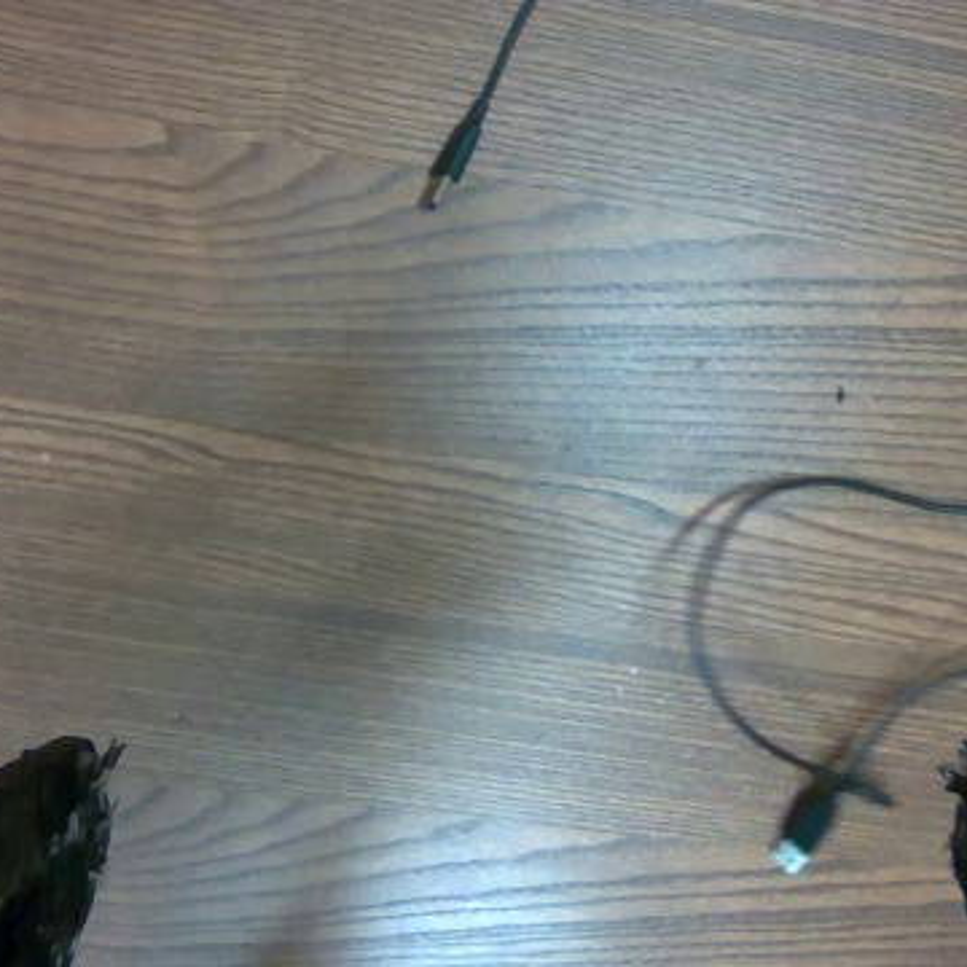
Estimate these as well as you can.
1. Please report the left/right offset of the small plug at pixel [466, 138] from the gripper. (Unit: meters)
left by 0.032 meters
2. Approach-axis distance from fingertips to the small plug at pixel [466, 138], please. (Unit: meters)
0.324 meters
3. Homework: in the wrist camera image, how far above or below the gripper axis is the small plug at pixel [466, 138]? (Unit: meters)
up by 0.042 meters
